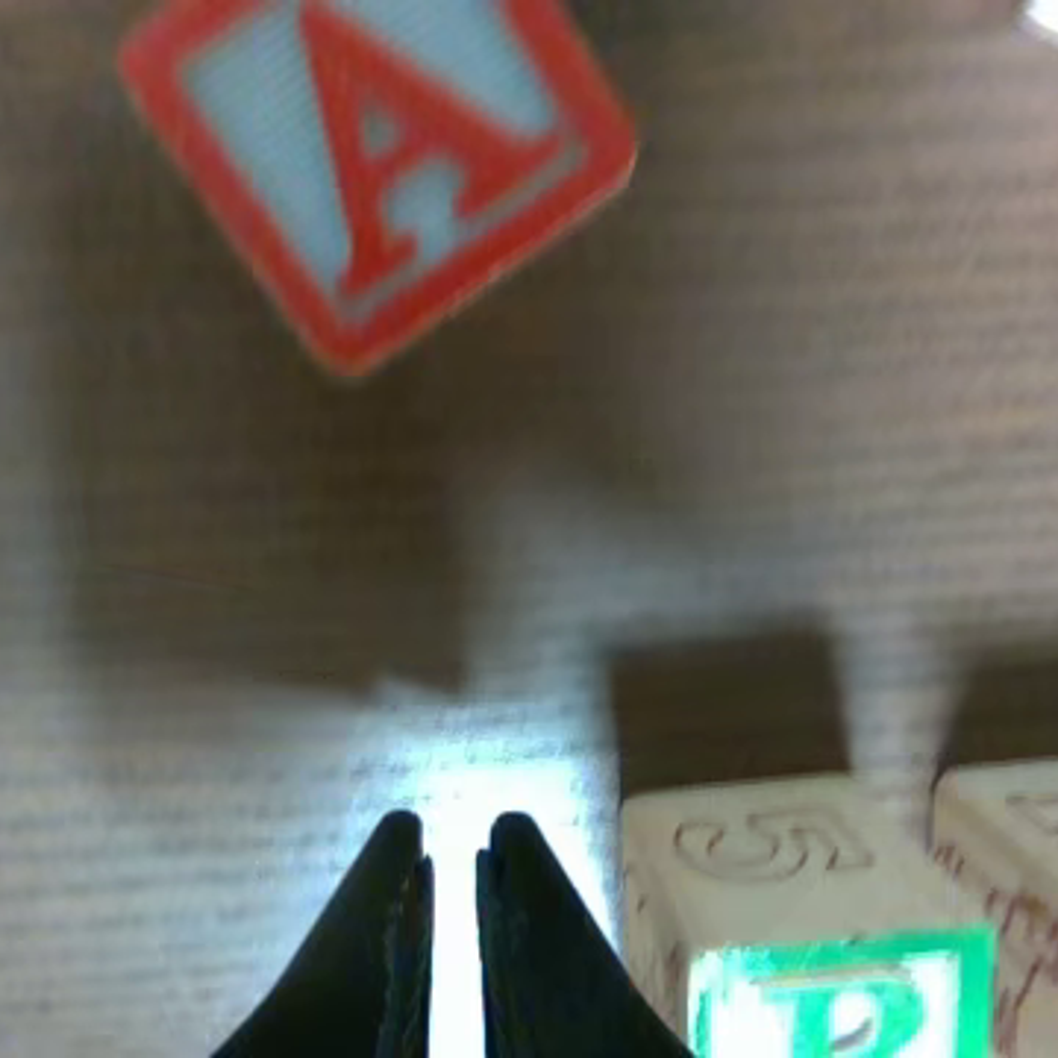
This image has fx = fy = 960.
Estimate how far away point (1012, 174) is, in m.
0.105
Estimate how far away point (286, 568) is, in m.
0.110
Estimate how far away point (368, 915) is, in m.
0.075
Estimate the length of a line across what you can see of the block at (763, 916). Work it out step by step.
Real size ≈ 3.7 cm
Edges: (627, 916), (983, 916)
Apparent size = 983 − 627 = 356 px
